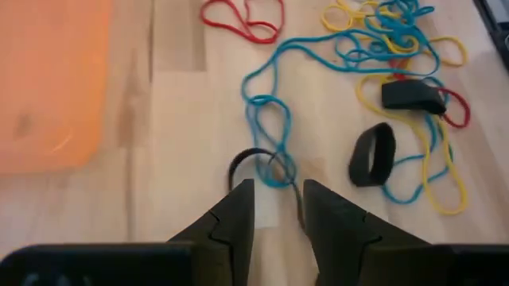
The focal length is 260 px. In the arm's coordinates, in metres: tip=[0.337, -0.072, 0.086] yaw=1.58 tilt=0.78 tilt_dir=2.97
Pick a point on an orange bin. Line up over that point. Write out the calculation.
Orange bin: pixel (53, 30)
Where the gripper would land: (252, 216)
Offset right in the image ≈ -0.160 m
Offset up in the image ≈ 0.136 m
Image right, in the arm's axes = (cos(yaw), sin(yaw)) = (cos(1.58), sin(1.58)) = (-0.009, 1.000)
Image up, in the arm's axes = (-sin(yaw), cos(yaw)) = (-1.000, -0.009)
Move = offset right × image right + offset up × image up = -0.160 × (-0.009, 1.000) + 0.136 × (-1.000, -0.009) = (-0.135, -0.161) m
Goal = tip + move = (0.337, -0.072) + (-0.135, -0.161) = (0.202, -0.233) m
Length of the move = √((-0.135)² + (-0.161)²) = 0.210 m
Lined up already (within 0.02 m)? 0.210 ≥ 0.02, so no
